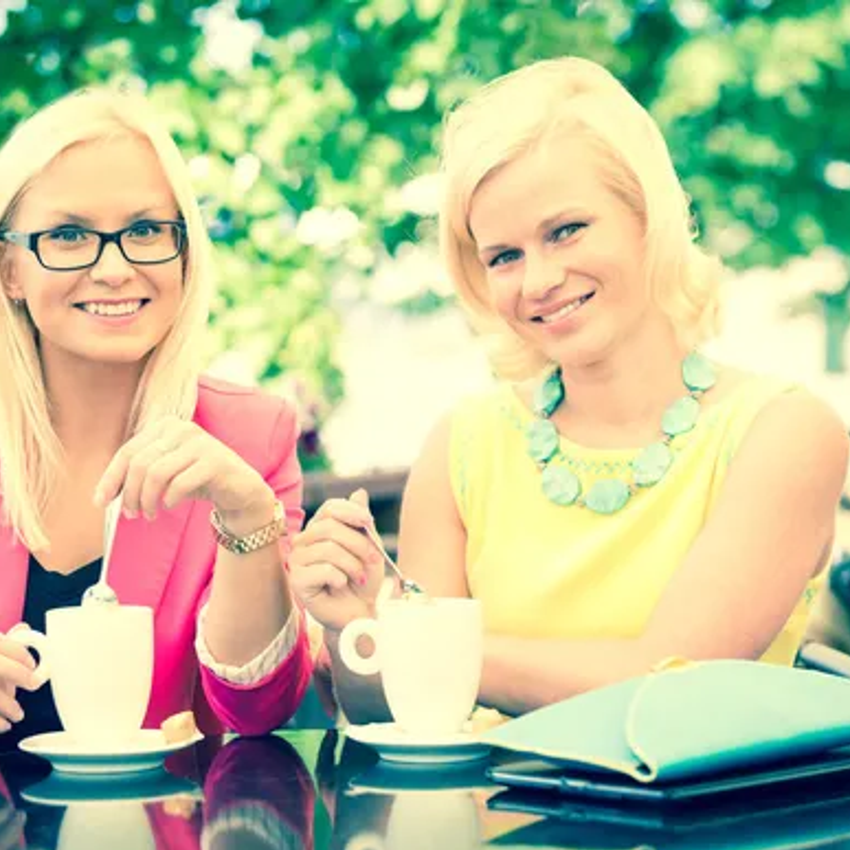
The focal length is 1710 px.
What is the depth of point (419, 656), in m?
1.41
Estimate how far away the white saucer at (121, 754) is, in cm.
140.2
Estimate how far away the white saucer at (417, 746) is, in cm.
140.6
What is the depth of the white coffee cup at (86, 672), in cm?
139.7
